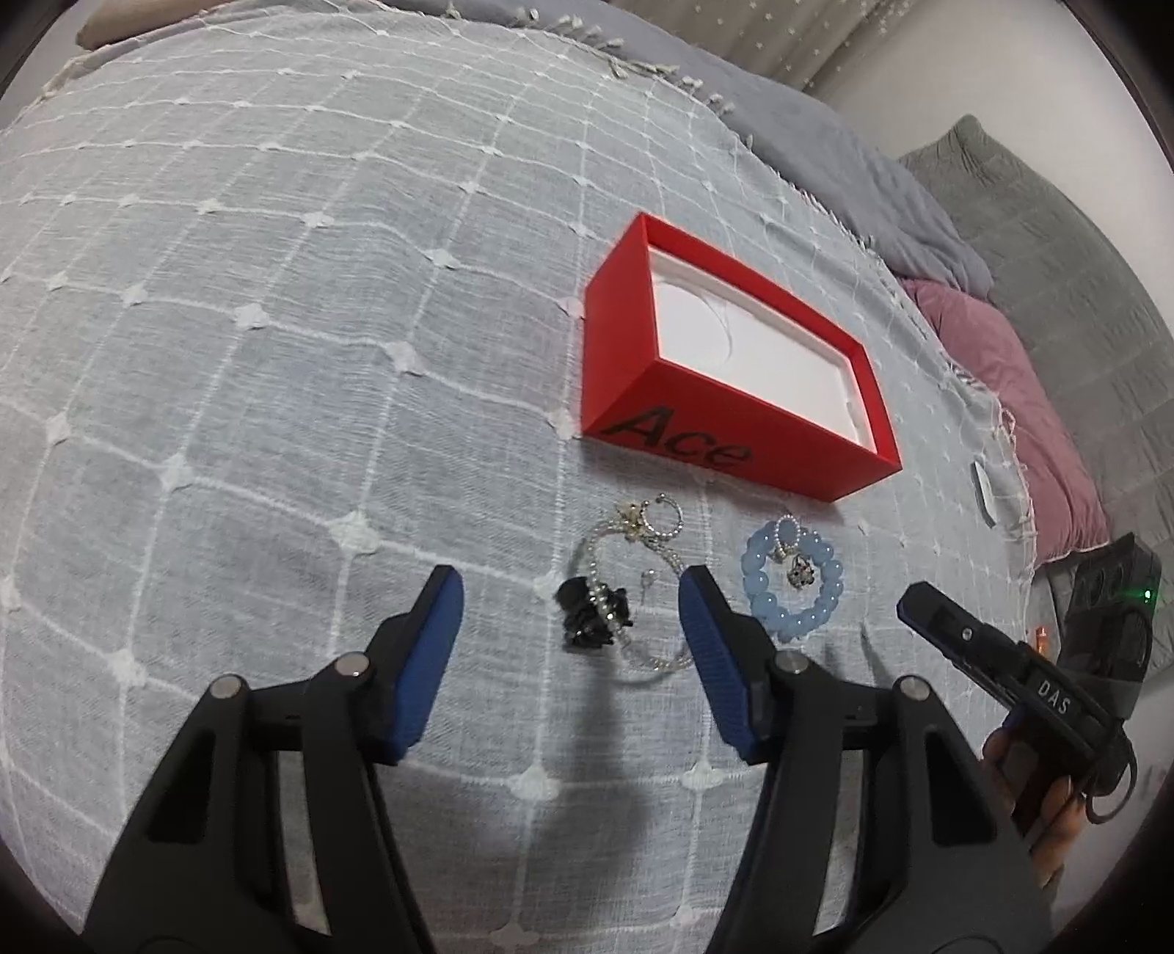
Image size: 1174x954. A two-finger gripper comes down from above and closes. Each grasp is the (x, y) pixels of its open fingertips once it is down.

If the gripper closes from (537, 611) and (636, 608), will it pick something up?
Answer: Yes

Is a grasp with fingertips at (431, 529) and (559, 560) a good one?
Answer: No

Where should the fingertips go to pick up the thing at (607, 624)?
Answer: [[570, 548], [604, 679]]

